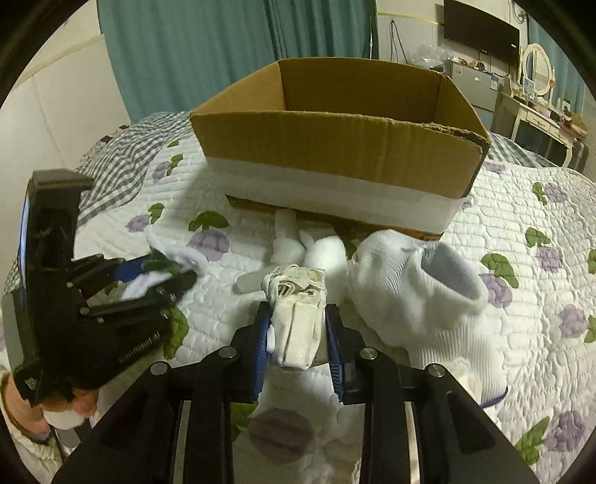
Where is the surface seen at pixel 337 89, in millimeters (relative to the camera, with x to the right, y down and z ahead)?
(52, -206, 240)

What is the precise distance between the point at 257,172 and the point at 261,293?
0.094 m

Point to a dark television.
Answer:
(481, 32)

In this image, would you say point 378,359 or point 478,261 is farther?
point 478,261

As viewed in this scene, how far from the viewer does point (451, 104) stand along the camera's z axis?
0.505 feet

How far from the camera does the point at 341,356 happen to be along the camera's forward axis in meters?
0.075

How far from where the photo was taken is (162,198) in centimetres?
27.5

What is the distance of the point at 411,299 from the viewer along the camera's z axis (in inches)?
3.86

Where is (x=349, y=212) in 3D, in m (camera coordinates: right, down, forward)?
(0.040, -0.028, 0.172)

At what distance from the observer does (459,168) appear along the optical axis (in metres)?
0.107

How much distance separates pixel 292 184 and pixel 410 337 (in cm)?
13.0

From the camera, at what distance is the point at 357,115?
108mm

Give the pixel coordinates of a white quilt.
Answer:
(521, 207)

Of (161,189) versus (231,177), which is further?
(161,189)

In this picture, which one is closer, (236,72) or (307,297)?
(307,297)

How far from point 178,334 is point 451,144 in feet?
0.754

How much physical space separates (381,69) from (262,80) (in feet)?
0.469

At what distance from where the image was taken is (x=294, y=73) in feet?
0.771

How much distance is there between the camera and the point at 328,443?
0.329ft

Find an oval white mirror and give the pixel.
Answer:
(537,69)
